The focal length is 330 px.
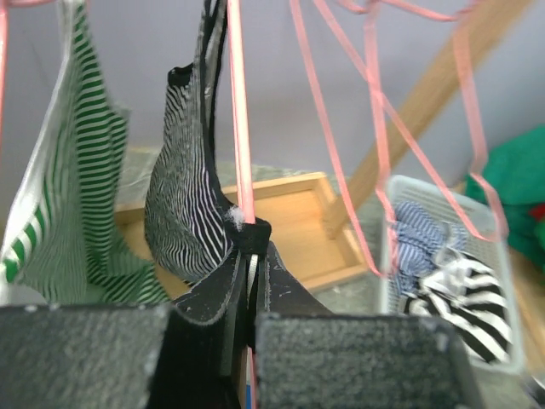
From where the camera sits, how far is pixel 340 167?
799mm

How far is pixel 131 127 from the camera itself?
681mm

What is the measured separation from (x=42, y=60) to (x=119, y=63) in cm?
12.5

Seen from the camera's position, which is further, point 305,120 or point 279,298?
point 305,120

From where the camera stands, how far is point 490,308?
1.833 feet

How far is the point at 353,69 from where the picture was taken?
591mm

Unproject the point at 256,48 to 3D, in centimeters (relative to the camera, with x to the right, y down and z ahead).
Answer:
(-2.4, -26.3, 55.1)

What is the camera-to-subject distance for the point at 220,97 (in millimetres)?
629

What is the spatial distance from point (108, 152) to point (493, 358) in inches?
25.12

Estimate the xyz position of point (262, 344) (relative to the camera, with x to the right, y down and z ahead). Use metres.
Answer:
(-0.001, 0.013, 0.032)

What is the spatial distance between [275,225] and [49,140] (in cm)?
49.2

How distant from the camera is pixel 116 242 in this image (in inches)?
21.56

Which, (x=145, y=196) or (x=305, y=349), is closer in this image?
(x=305, y=349)

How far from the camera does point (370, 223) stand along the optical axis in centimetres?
76.6

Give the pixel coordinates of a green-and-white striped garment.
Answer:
[60, 204]

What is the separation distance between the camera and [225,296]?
8.4 centimetres

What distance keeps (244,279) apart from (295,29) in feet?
1.728

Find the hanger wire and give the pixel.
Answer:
[241, 128]

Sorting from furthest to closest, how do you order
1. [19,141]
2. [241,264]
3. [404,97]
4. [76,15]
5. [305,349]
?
[404,97]
[19,141]
[76,15]
[241,264]
[305,349]
